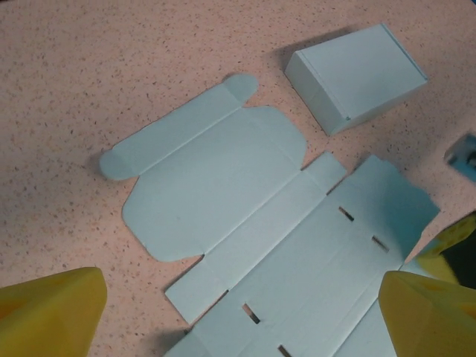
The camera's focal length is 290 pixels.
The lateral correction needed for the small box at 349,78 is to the right.
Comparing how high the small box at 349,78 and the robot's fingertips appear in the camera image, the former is higher.
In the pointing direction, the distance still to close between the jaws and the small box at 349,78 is 0.289 meters.
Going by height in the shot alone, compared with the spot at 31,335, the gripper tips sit higher.
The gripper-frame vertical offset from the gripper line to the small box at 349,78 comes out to 0.023 meters up.
